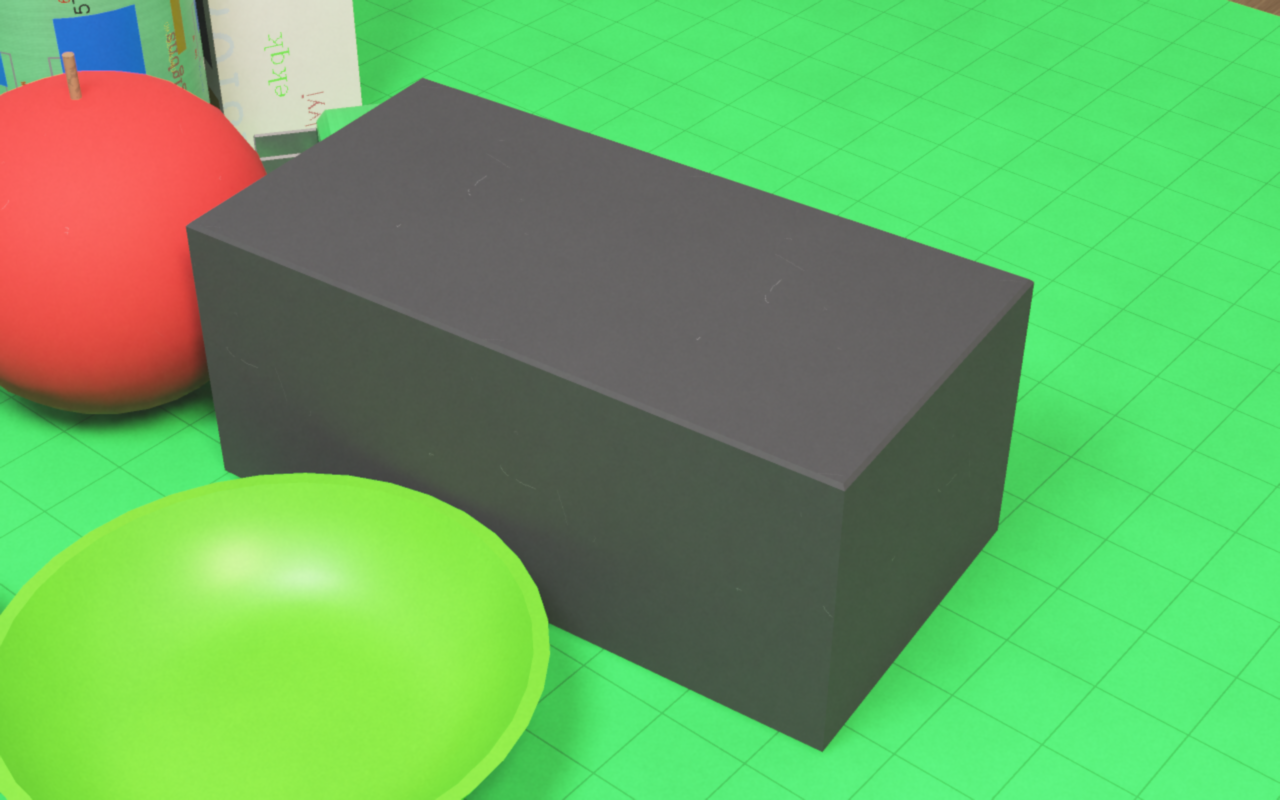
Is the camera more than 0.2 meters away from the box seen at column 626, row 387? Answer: Yes
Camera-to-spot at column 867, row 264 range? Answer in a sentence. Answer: The distance from the camera to the spot at column 867, row 264 is 0.383 meters.
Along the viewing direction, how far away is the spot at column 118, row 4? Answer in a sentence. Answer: Measured from the camera, the spot at column 118, row 4 is 0.474 meters away.
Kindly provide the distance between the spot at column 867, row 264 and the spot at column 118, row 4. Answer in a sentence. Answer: The actual distance between the spot at column 867, row 264 and the spot at column 118, row 4 is close to 0.206 meters.
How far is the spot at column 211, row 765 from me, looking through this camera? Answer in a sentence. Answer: The distance from the camera to the spot at column 211, row 765 is 0.360 meters.
